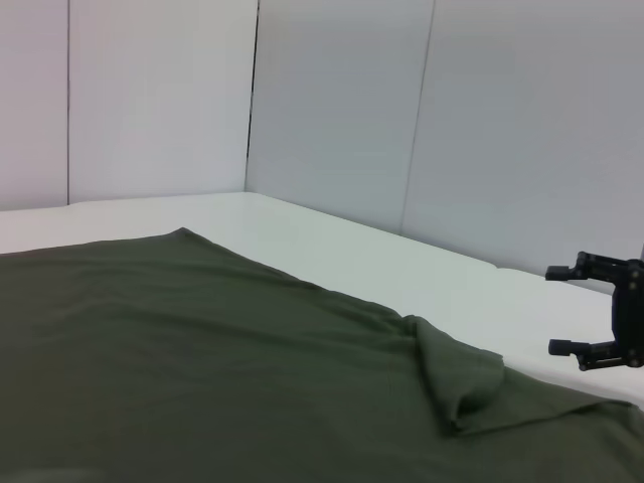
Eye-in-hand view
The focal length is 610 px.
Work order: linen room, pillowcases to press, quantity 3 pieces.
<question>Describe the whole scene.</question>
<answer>A dark green-grey cloth is spread over a white surface, with one bit of its edge folded over. Plain pale panels stand behind it, and a black two-fingered gripper reaches in from the right.</answer>
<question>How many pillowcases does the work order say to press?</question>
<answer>The work order says to press 3 pieces.</answer>
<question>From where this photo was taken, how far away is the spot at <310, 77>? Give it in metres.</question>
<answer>about 1.126 m</answer>
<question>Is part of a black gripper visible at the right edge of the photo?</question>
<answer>Yes, part of a black gripper shows at the right edge.</answer>
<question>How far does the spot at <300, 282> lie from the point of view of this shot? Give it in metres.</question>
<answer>about 0.745 m</answer>
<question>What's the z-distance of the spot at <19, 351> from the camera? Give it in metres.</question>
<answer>about 0.504 m</answer>
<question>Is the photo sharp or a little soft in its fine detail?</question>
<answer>The photo is a little soft, with little fine detail visible.</answer>
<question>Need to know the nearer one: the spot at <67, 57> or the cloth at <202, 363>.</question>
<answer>the cloth at <202, 363></answer>
